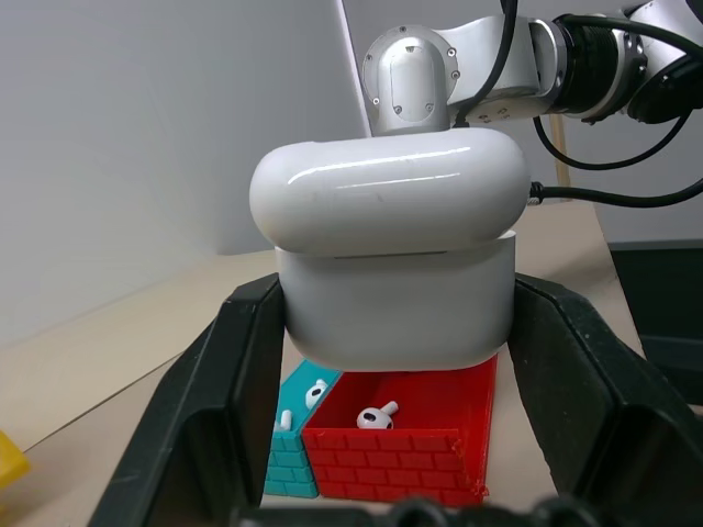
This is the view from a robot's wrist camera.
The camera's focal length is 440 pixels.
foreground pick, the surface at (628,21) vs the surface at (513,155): the surface at (513,155)
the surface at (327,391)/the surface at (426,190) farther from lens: the surface at (327,391)
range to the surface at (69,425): 0.345 m
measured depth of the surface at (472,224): 0.075 m
